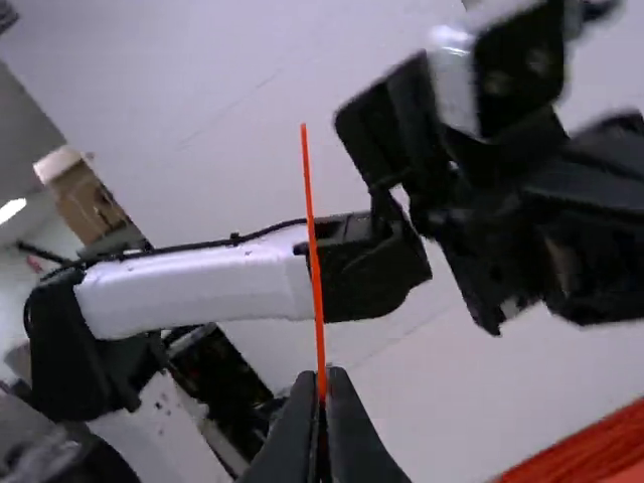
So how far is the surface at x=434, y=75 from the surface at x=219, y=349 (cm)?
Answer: Around 190.5cm.
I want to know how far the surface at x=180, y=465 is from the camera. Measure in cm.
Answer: Depth: 35.7cm.
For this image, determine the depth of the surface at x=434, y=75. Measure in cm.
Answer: 15.8cm or so.
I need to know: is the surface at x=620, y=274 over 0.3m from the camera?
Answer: No
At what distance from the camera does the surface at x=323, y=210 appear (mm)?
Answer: The surface at x=323, y=210 sits about 809mm away.
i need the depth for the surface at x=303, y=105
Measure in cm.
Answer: Somewhere near 75.4cm.
